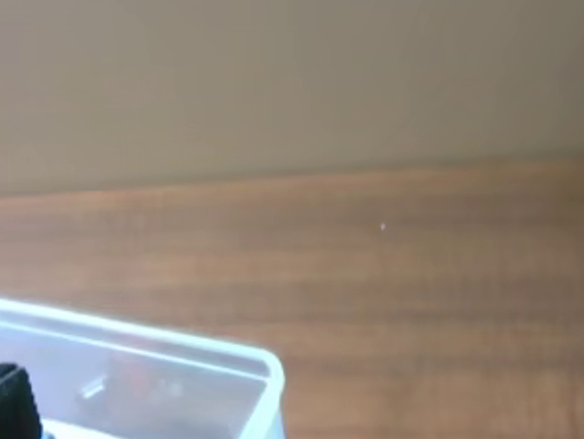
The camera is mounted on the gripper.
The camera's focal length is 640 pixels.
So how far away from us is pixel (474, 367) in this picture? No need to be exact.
Roughly 42 cm from the viewpoint.
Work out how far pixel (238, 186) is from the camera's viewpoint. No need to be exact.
69 cm or so.
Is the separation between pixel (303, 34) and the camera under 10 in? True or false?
False.
